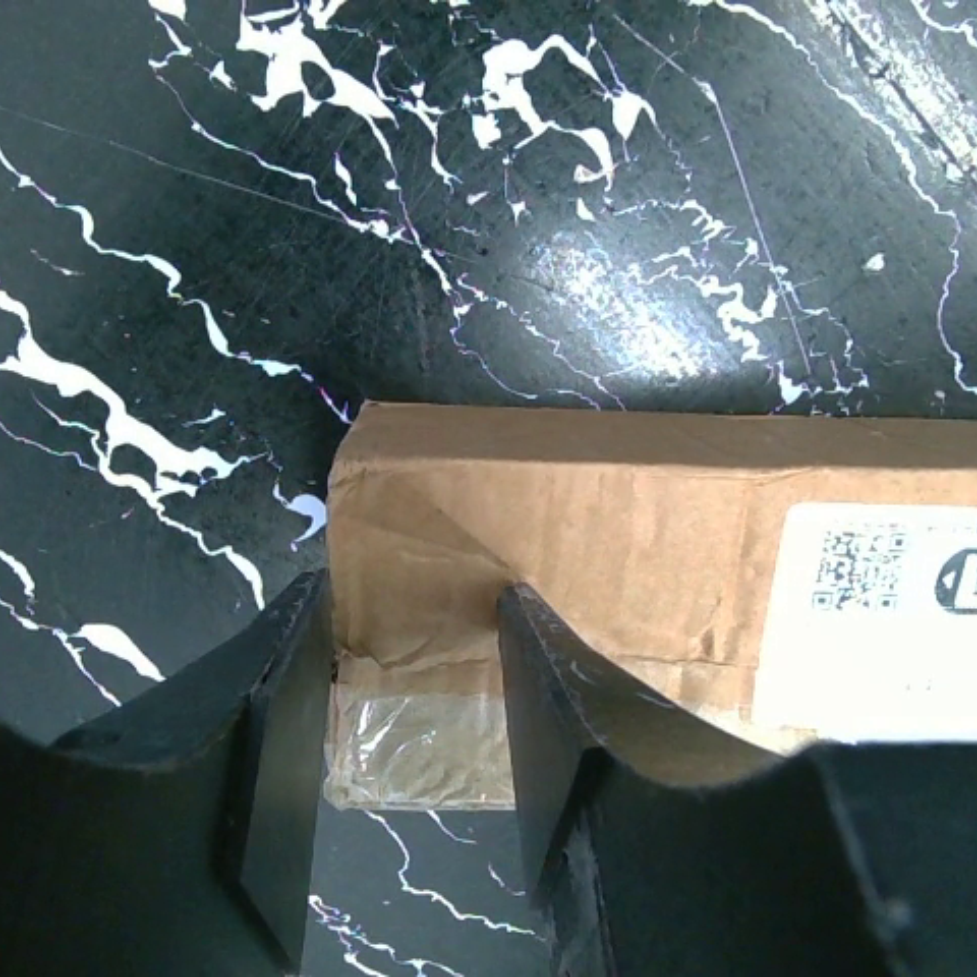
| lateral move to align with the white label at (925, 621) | right 94 millimetres |
